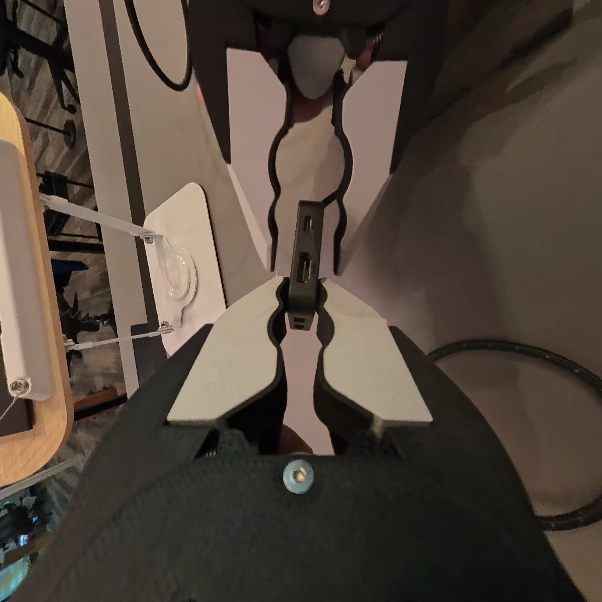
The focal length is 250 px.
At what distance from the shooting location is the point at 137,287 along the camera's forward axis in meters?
0.45

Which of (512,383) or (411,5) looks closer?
(411,5)

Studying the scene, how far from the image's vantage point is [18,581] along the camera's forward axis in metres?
3.32

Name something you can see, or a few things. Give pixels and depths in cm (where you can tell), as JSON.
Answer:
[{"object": "clear disc", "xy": [179, 278]}, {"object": "switch", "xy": [306, 247], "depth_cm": 11.9}]

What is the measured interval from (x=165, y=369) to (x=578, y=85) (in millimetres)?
246

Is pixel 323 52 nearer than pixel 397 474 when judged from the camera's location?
No

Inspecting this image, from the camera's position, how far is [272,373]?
2.94 inches

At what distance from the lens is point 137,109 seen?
39.5 cm

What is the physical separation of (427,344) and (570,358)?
7.7 cm

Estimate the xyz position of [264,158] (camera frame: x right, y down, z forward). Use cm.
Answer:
(-1.7, -6.6, 11.8)

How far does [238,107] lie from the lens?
0.11 m

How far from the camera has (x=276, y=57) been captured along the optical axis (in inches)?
4.44

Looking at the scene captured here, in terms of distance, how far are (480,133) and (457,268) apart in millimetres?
87

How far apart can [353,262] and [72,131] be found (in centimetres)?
333.0

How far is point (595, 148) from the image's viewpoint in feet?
0.45

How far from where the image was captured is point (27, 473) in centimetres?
20.5

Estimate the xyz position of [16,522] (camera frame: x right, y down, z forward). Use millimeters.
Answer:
(-4691, 3651, 4169)

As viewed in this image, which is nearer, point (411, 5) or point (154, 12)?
point (411, 5)
